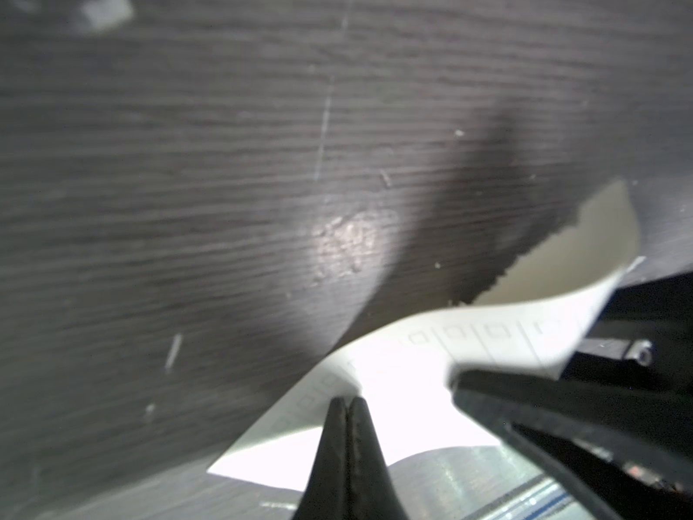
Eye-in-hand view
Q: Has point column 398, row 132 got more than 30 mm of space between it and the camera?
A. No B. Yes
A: B. Yes
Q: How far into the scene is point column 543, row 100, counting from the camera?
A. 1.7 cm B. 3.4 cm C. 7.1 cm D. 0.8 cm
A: C. 7.1 cm
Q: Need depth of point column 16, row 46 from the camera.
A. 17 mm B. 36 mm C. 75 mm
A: B. 36 mm
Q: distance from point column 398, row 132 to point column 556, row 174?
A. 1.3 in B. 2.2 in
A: B. 2.2 in
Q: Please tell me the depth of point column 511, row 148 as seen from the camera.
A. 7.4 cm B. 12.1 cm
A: A. 7.4 cm
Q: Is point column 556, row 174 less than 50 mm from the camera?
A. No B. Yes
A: A. No
